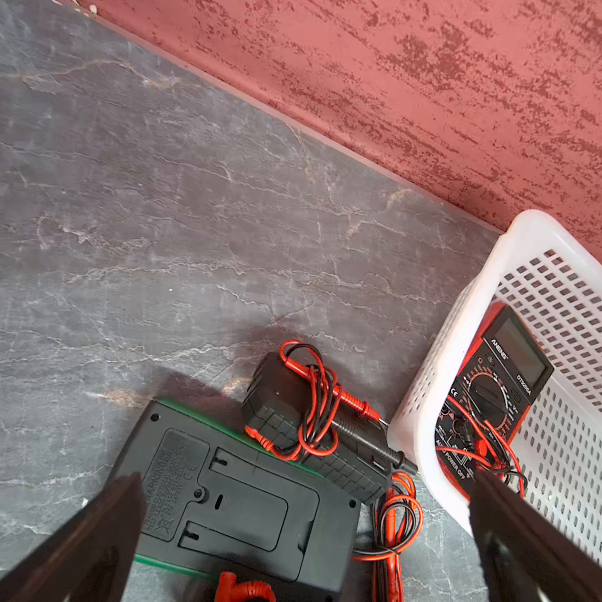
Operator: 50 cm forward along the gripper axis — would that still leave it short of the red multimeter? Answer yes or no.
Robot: No.
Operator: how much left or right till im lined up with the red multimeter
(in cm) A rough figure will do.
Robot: 20 cm to the right.
